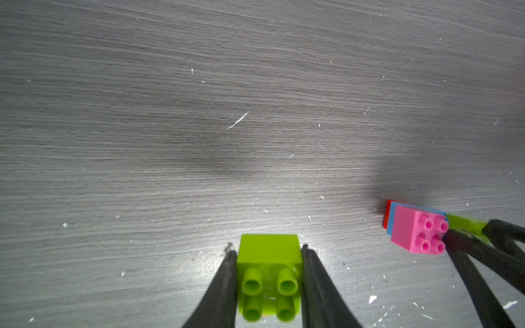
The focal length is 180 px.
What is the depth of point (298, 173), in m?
0.186
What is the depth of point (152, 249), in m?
0.160
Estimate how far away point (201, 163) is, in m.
0.166
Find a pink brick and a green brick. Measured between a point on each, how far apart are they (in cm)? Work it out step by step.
Pink brick: pixel (420, 228), depth ≈ 14.7 cm
Green brick: pixel (270, 257), depth ≈ 8.1 cm
Gap in the image plane ≈ 12.2 cm
Depth gap = 14.7 − 8.1 = 6.6 cm
Total distance = √(gap in the image plane² + depth gap²) = √(12.2² + 6.6²) = 13.9 cm
